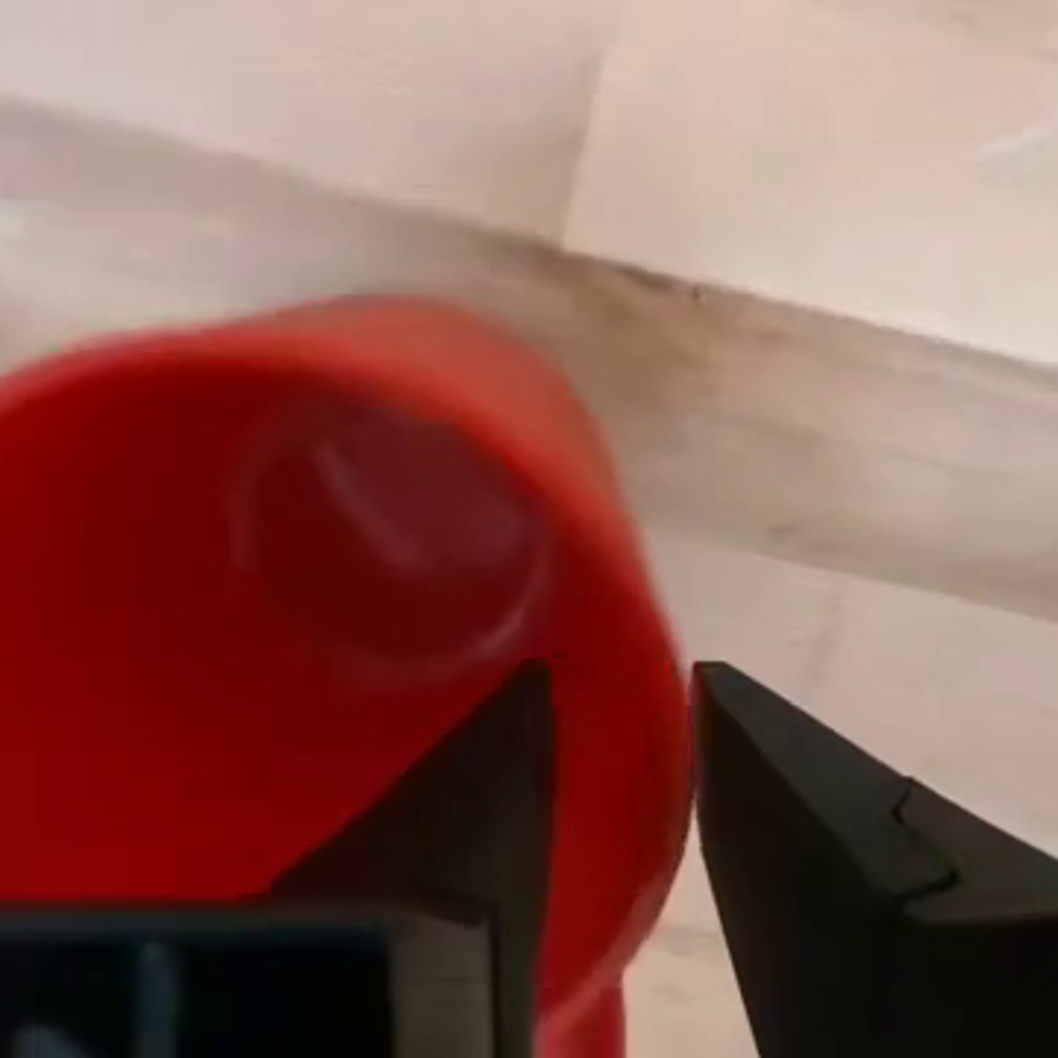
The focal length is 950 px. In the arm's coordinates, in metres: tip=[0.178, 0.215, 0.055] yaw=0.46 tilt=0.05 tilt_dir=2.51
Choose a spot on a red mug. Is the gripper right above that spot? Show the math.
Red mug: at (248, 636)
Going straight down, the gripper lands at: (639, 699)
Gap right in the image ≈ -0.060 m
Gap up in the image ≈ -0.011 m (measured in the arm's xy plane; from this camera angle, the point appears above the landing spot)
Image right, in the arm's axes = (cos(yaw), sin(yaw)) = (cos(0.46), sin(0.46)) = (0.896, 0.444)
Image up, in the arm's axes = (-sin(yaw), cos(yaw)) = (-0.444, 0.896)
Move = gap right × image right + gap up × image up = -0.060 × (0.896, 0.444) + (-0.011) × (-0.444, 0.896) = (-0.049, -0.036) m
New position = tip + move = (0.178, 0.215) + (-0.049, -0.036) = (0.129, 0.179) m
Distance to move = √((-0.049)² + (-0.036)²) = 0.061 m
Lined up (within 0.02 m)? 0.061 ≥ 0.02, so no
